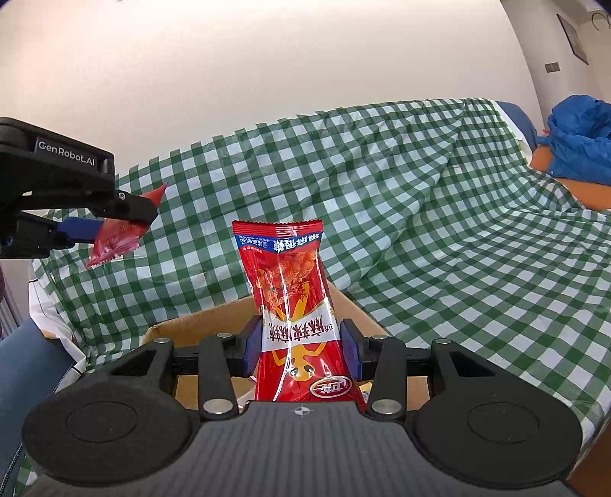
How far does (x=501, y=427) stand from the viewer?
41mm

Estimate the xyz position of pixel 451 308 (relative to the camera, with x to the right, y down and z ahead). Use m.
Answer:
(0.269, 0.094, 0.456)

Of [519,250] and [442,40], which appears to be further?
[442,40]

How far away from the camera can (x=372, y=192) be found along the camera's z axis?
0.718 meters

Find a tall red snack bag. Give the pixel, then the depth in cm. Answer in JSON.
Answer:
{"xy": [290, 306], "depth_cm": 14.0}

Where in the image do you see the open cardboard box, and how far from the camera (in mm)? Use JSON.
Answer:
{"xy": [206, 321], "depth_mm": 408}

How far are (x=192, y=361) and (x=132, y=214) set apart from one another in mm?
115

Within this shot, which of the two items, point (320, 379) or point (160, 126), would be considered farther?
point (160, 126)

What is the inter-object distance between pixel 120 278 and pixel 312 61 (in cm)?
86.5

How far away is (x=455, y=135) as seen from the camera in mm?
767

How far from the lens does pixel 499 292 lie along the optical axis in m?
0.446

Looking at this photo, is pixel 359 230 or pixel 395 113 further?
pixel 395 113

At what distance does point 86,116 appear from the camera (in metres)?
0.639

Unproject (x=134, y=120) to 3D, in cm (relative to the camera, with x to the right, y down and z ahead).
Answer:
(-50.6, -40.8, 68.8)

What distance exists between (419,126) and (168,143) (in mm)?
762

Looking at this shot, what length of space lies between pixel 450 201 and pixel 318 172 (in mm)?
403

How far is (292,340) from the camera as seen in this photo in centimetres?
12.9

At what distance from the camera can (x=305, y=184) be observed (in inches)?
27.60

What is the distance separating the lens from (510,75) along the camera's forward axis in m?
1.056
